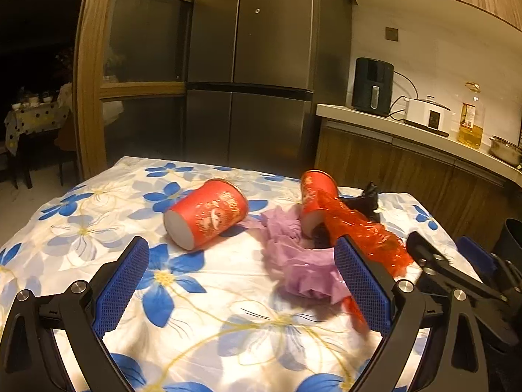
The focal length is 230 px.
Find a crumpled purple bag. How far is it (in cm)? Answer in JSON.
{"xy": [298, 260], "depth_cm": 17.9}
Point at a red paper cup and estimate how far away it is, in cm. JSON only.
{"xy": [206, 218], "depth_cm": 23.8}
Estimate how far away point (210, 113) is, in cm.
111.2
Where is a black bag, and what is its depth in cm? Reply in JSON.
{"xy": [368, 200], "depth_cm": 23.5}
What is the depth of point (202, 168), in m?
0.500
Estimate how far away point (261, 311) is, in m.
0.180
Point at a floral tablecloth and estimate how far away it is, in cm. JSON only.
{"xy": [70, 231], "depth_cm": 22.7}
